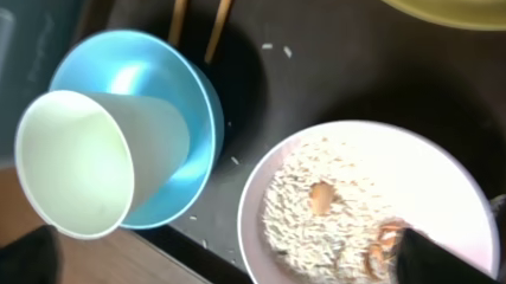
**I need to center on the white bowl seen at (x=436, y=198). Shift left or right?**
Hmm, right.

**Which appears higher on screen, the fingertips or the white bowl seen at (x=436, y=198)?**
In the photo, the white bowl seen at (x=436, y=198) appears higher than the fingertips.

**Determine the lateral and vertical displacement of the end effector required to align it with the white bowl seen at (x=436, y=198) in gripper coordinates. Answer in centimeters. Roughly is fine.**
Move the gripper 11 centimeters right and 4 centimeters down.

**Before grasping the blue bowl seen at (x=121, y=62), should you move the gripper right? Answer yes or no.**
No.

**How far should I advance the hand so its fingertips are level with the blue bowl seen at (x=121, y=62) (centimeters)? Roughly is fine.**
17 centimeters.

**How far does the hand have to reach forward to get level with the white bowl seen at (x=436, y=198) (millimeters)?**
Around 87 millimeters to go.

